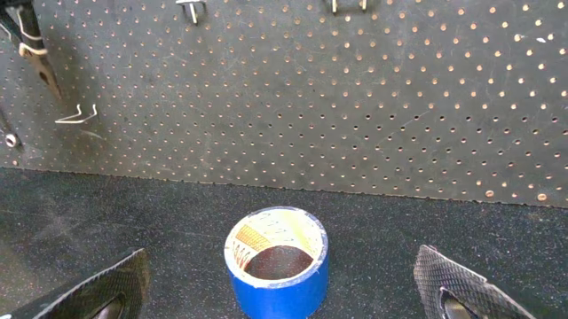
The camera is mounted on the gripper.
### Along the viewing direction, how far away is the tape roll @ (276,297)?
21.0cm

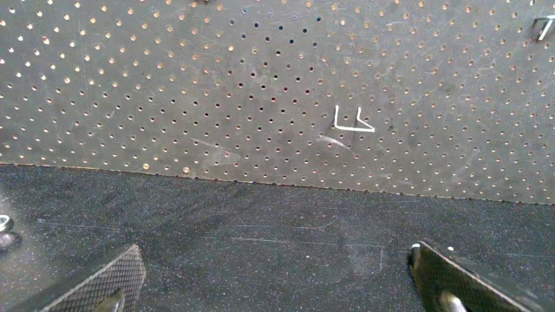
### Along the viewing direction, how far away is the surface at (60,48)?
29.9cm

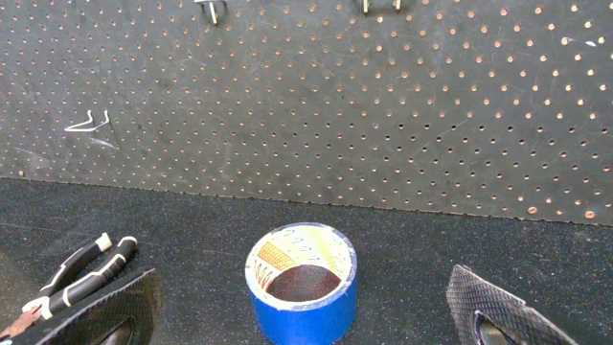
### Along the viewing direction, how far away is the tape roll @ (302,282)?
29.0cm

